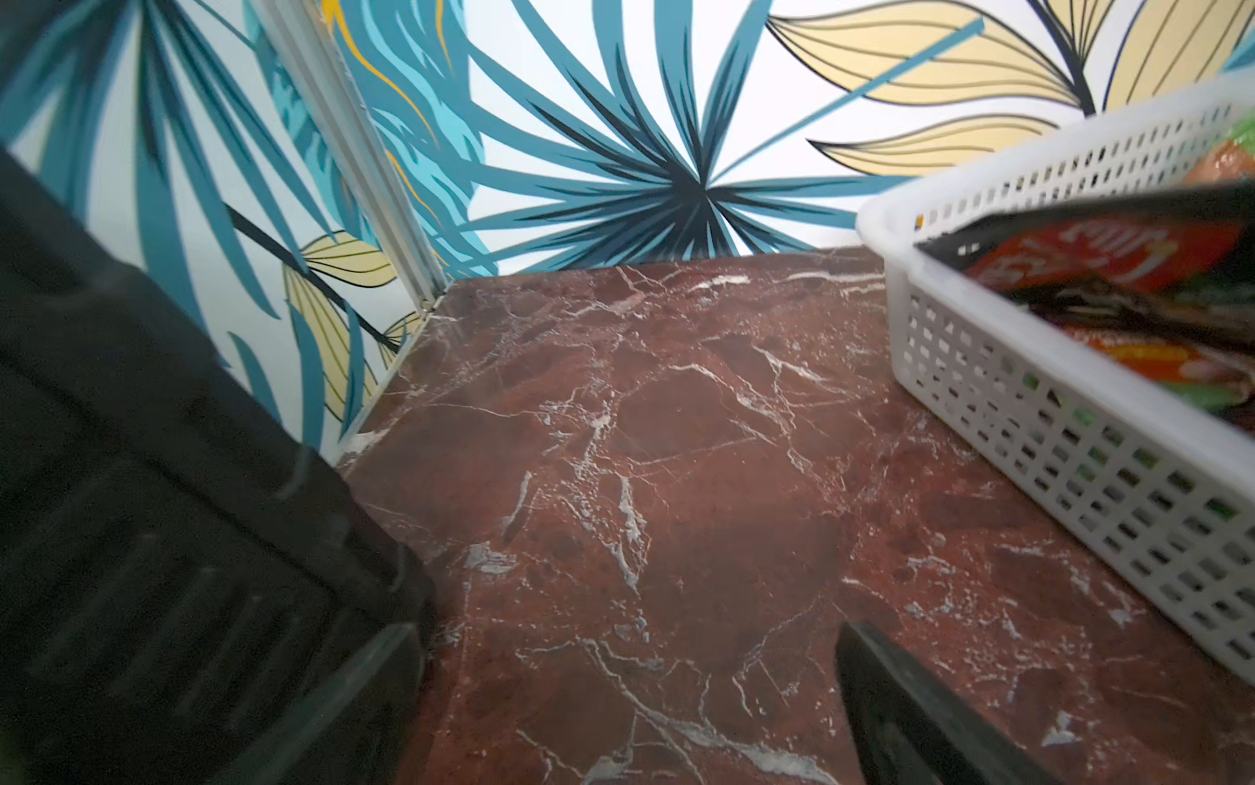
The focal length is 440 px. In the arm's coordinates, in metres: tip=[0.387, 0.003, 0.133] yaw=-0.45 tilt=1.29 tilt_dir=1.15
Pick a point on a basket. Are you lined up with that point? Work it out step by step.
Basket: at (1135, 467)
Where the gripper would land if lowered vertically: (660, 760)
Error right in the picture ≈ 0.184 m
Error up in the picture ≈ 0.063 m
Picture right, in the arm's axes = (cos(yaw), sin(yaw)) = (cos(-0.45), sin(-0.45)) = (0.900, -0.435)
Picture up, in the arm's axes = (-sin(yaw), cos(yaw)) = (0.435, 0.900)
Move = error right * picture right + error up * picture up = 0.184 * (0.900, -0.435) + 0.063 * (0.435, 0.900) = (0.193, -0.023) m
Goal = tip + move = (0.387, 0.003) + (0.193, -0.023) = (0.580, -0.020) m
Length of the move = sqrt(0.193^2 + (-0.023)^2) = 0.194 m
Lined up (within 0.02 m)? 0.194 >= 0.02, so no
